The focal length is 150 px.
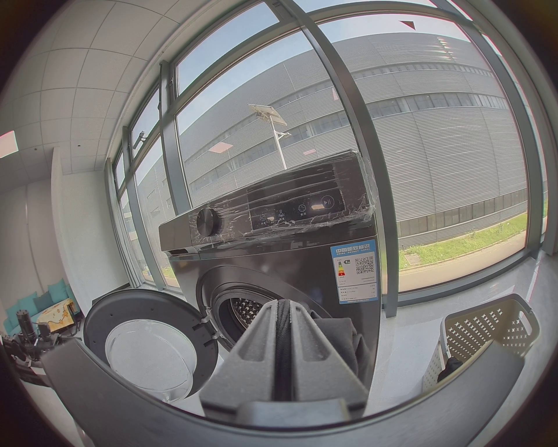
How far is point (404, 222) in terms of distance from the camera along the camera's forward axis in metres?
0.674

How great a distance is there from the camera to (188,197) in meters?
1.277

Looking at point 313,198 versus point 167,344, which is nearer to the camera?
point 313,198

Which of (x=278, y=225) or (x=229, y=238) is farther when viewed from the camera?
(x=229, y=238)

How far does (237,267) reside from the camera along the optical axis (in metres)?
0.305

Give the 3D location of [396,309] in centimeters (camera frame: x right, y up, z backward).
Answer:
(67.8, -50.2, -66.7)

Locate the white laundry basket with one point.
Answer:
(488, 338)

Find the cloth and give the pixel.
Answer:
(343, 344)

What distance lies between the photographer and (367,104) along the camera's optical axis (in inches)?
22.98

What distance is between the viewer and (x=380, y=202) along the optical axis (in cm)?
60.6

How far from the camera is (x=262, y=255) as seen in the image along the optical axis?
0.868 feet

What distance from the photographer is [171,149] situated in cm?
115.4

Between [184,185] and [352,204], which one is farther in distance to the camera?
[184,185]

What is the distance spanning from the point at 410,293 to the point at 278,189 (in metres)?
1.087

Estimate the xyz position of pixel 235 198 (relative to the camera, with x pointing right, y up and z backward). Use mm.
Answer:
(-81, 45, -267)

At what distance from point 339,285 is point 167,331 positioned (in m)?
0.486

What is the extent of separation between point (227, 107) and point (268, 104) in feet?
1.234

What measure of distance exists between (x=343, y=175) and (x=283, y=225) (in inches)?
4.34

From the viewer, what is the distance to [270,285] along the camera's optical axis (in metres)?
0.285
